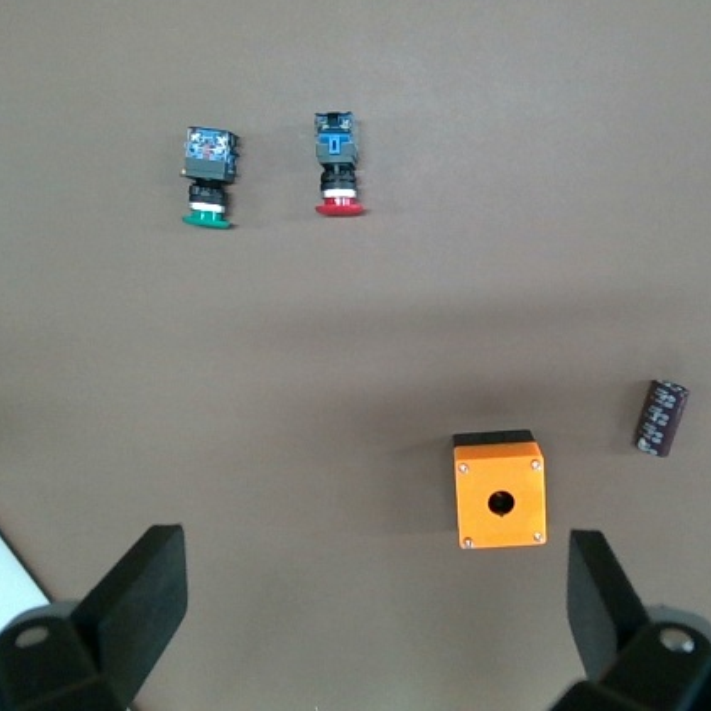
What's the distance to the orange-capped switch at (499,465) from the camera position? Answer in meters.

Roughly 0.530 m.

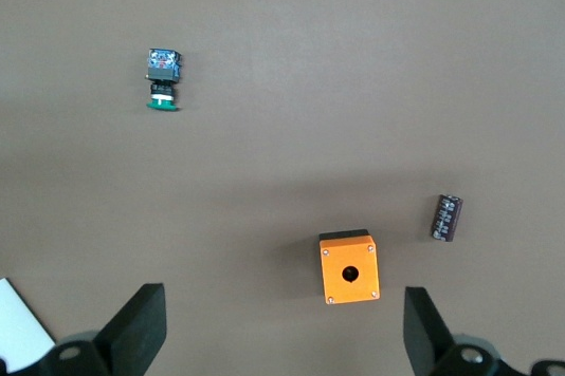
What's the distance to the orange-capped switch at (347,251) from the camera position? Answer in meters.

Roughly 0.533 m.

